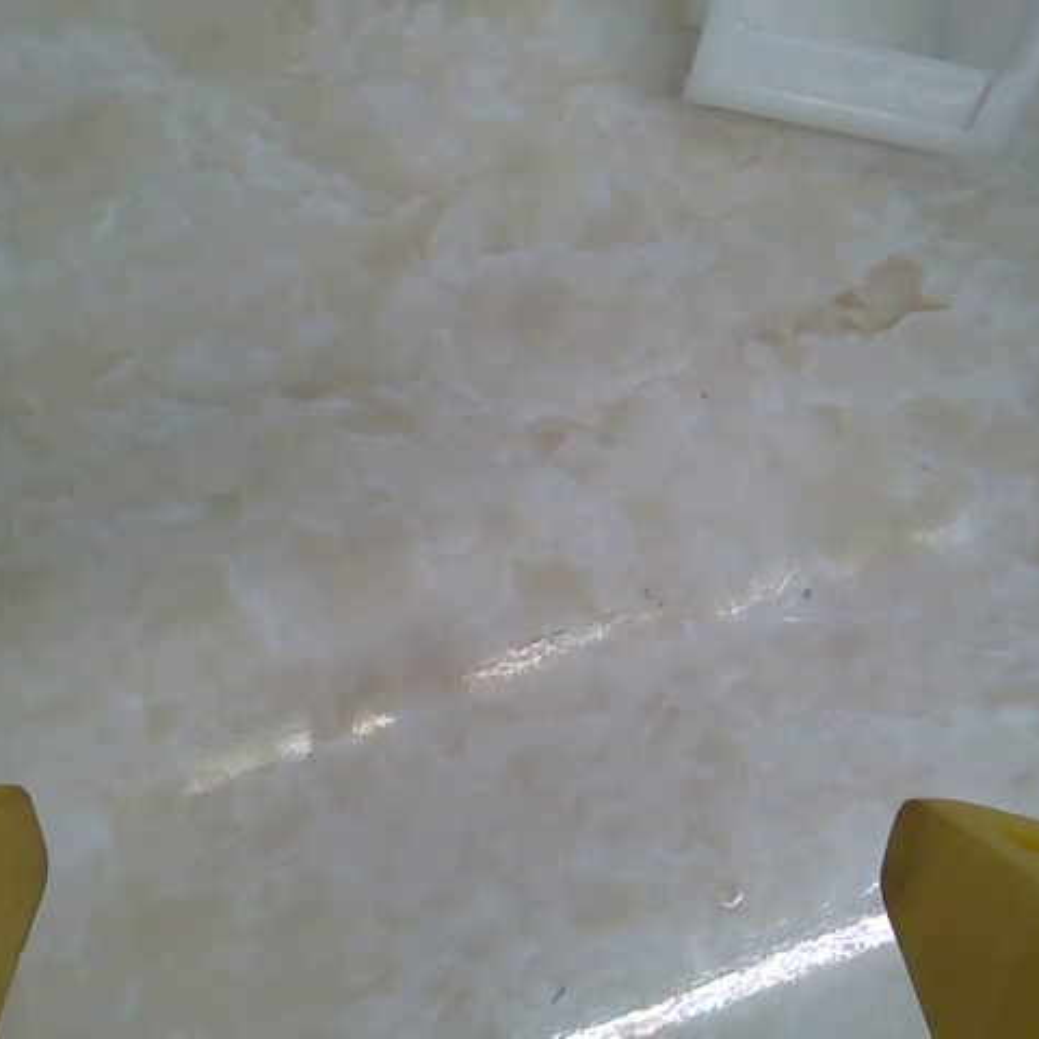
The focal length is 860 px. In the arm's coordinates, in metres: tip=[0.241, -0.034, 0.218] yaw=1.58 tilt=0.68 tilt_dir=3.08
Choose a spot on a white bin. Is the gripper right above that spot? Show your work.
White bin: pixel (921, 74)
Spot straight below the gripper: (428, 757)
Offset right in the image ≈ 0.173 m
Offset up in the image ≈ 0.239 m
Image right, in the arm's axes = (cos(yaw), sin(yaw)) = (cos(1.58), sin(1.58)) = (-0.009, 1.000)
Image up, in the arm's axes = (-sin(yaw), cos(yaw)) = (-1.000, -0.009)
Move = offset right * image right + offset up * image up = 0.173 * (-0.009, 1.000) + 0.239 * (-1.000, -0.009) = (-0.241, 0.171) m
New position = tip + move = (0.241, -0.034) + (-0.241, 0.171) = (0.000, 0.137) m
Length of the move = sqrt((-0.241)^2 + 0.171^2) = 0.296 m
Lined up (within 0.02 m)? 0.296 >= 0.02, so no
